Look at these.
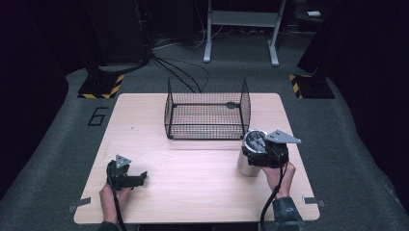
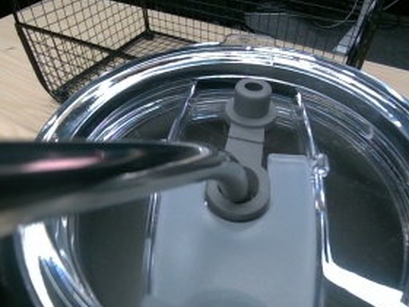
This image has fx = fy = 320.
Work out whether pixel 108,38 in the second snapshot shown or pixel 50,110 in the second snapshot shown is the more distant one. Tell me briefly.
Looks like pixel 108,38 in the second snapshot shown.
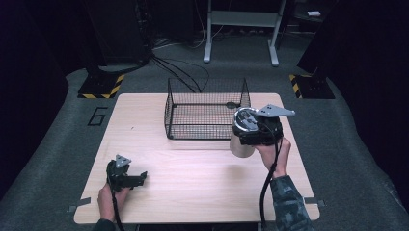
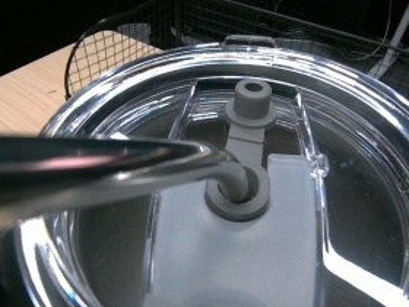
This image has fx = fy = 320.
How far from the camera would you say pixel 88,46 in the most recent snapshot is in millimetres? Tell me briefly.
Roughly 644 mm from the viewpoint.
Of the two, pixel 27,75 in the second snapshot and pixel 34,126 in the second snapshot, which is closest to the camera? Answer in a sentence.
The closer one is pixel 34,126 in the second snapshot.
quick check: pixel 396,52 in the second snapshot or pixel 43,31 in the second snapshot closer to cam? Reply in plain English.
Pixel 43,31 in the second snapshot, by the look of it.
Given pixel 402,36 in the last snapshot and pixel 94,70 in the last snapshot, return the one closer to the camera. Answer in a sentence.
That's pixel 94,70 in the last snapshot.
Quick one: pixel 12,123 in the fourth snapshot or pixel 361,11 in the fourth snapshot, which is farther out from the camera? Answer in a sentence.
Pixel 361,11 in the fourth snapshot sits farther back.
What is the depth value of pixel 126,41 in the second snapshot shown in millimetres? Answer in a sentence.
It's about 494 mm away.
